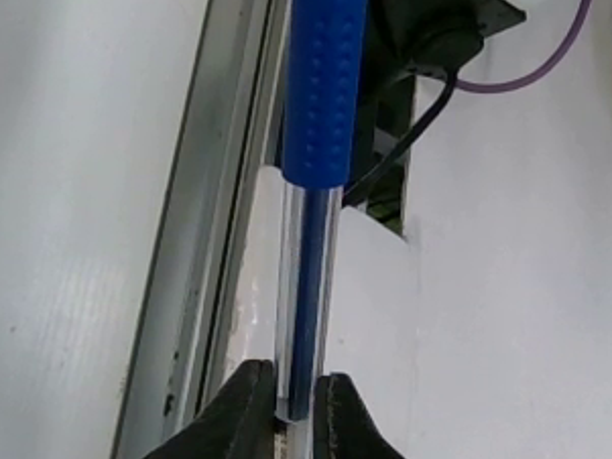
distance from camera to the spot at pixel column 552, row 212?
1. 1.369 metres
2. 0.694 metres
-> 2.
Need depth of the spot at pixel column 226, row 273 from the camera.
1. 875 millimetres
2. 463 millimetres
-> 2.
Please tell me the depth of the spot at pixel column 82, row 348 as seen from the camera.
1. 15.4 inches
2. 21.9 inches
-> 1.
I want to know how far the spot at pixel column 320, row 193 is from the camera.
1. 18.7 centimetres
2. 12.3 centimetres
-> 2.
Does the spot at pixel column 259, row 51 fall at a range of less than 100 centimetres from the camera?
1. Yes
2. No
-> 1.
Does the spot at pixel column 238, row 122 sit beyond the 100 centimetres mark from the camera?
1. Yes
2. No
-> 2.
